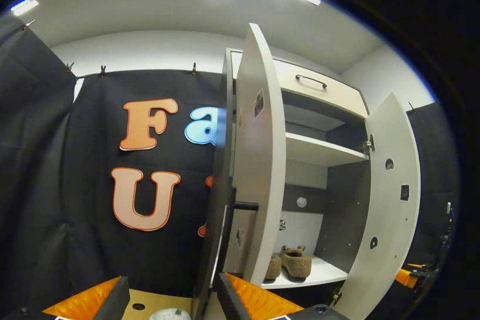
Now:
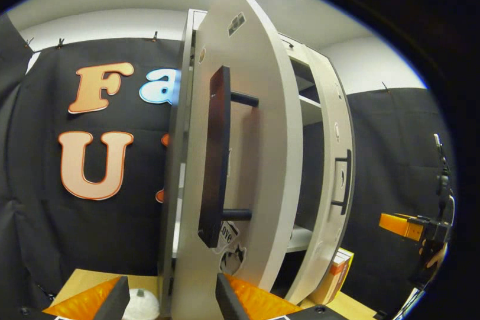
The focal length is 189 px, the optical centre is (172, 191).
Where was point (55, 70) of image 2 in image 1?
[102, 101]
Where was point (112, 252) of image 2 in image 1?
[154, 276]
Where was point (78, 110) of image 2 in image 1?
[129, 148]
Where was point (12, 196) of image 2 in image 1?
[64, 220]
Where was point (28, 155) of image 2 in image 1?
[80, 185]
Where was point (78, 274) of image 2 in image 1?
hidden
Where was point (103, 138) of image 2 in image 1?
[153, 176]
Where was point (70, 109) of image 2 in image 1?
[121, 146]
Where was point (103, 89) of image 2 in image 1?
[151, 127]
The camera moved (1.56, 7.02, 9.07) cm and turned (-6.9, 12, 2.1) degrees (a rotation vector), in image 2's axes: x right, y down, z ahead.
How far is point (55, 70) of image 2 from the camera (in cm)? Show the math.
Same point in image 1: (102, 101)
Lens distortion: too large to triangulate
Estimated depth ≈ 61.2 cm
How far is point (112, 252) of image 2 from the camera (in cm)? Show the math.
Same point in image 1: (154, 276)
Lens distortion: too large to triangulate
Estimated depth ≈ 79.1 cm
